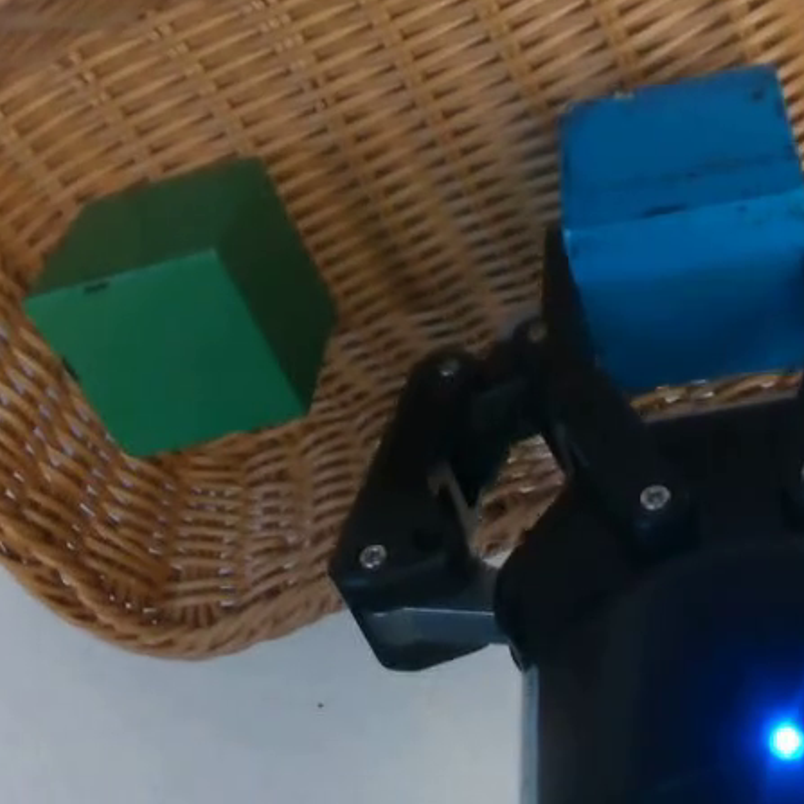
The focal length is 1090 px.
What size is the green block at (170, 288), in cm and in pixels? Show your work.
Actual span ≈ 7.2 cm
Endpoints: (121, 192), (243, 430)
Apparent span = √((243 − 121)² + (430 − 192)²) = 267 px
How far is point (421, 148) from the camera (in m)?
0.288
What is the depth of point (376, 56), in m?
0.273
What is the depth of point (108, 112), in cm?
28.0
